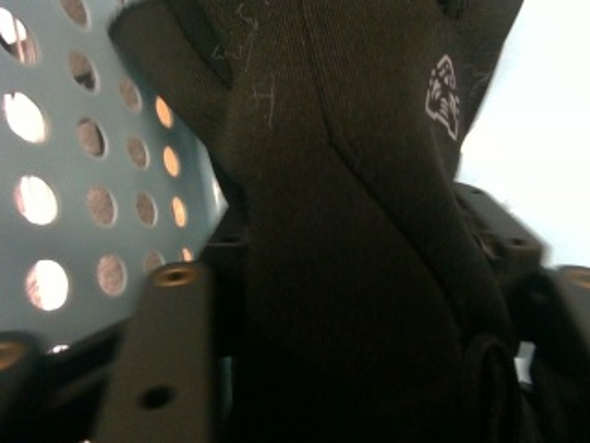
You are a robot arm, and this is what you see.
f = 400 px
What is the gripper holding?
A piece of dark fabric
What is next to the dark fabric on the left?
A grey-blue panel with round holes
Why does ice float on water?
Ice is less dense than liquid water.
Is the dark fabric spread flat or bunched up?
It is bunched up, with folds hanging down.
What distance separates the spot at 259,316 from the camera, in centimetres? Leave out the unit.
7.1
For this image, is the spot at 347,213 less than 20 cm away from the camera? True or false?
True.
